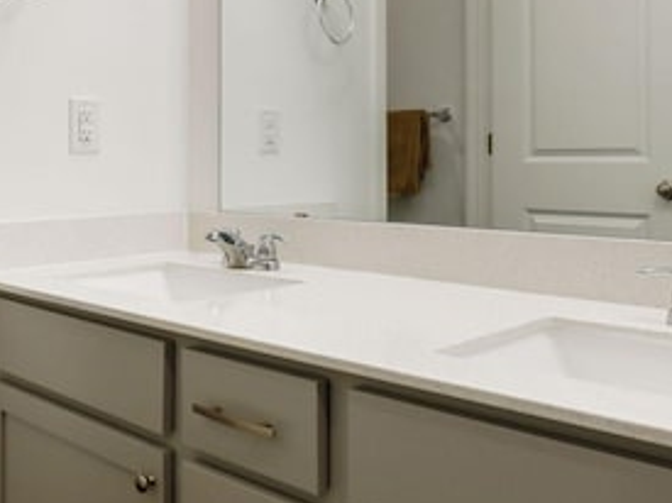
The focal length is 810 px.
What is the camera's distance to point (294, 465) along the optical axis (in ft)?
3.33

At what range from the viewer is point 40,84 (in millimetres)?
1599

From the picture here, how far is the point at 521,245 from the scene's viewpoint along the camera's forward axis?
1432 mm

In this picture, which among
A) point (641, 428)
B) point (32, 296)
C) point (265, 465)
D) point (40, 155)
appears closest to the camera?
point (641, 428)

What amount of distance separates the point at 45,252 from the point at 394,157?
0.74m

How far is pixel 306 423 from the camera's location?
100cm

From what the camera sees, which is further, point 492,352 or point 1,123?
point 1,123

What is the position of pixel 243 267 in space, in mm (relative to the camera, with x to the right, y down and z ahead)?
(-194, 30, 1650)

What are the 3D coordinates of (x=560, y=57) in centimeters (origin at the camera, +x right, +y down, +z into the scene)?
(38, -33, 140)

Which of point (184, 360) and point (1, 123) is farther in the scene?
point (1, 123)

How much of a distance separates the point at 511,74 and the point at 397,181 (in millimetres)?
301

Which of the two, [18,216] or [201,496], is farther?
[18,216]

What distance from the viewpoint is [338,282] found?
1536mm

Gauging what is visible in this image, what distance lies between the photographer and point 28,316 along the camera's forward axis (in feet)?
4.64

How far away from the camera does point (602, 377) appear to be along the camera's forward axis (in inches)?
45.6

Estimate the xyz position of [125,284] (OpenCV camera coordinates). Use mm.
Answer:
(-426, 65, 1600)

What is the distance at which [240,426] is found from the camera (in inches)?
42.0

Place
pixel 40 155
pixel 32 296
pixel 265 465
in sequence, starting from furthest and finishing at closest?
pixel 40 155
pixel 32 296
pixel 265 465

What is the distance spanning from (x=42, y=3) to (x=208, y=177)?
21.7 inches

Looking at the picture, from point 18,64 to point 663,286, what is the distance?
1.24 meters

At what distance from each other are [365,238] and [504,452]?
85 centimetres

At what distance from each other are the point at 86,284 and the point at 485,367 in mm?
832

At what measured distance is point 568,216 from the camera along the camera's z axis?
140cm
